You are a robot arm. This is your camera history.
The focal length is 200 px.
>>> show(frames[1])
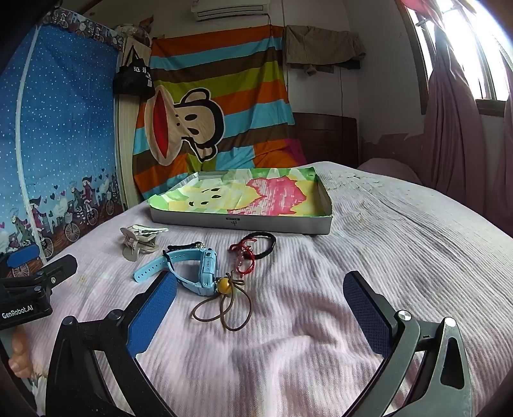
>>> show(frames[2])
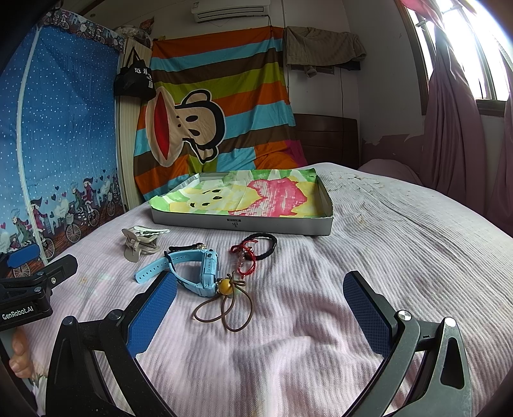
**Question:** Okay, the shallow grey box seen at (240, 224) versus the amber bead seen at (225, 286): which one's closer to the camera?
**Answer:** the amber bead

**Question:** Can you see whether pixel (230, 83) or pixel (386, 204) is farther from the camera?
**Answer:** pixel (230, 83)

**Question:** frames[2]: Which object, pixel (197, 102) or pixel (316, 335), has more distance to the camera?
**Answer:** pixel (197, 102)

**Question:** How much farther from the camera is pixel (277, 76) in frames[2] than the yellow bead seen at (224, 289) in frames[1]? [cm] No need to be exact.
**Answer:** 120 cm

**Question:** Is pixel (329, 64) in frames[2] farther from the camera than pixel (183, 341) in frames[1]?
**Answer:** yes

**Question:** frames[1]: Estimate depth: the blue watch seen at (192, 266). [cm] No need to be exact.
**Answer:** around 24 cm

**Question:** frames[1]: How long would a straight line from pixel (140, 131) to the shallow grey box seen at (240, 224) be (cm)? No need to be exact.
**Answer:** around 143 cm

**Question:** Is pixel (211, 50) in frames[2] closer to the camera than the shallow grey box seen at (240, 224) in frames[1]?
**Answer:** no

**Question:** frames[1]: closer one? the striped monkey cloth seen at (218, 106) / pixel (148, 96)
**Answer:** pixel (148, 96)

